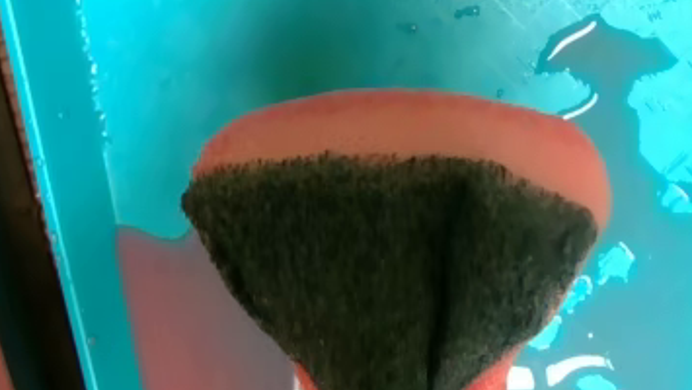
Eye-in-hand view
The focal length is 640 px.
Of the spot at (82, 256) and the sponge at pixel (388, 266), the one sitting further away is the spot at (82, 256).
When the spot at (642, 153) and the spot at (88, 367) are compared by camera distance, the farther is the spot at (88, 367).
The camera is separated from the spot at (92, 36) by 196 mm.
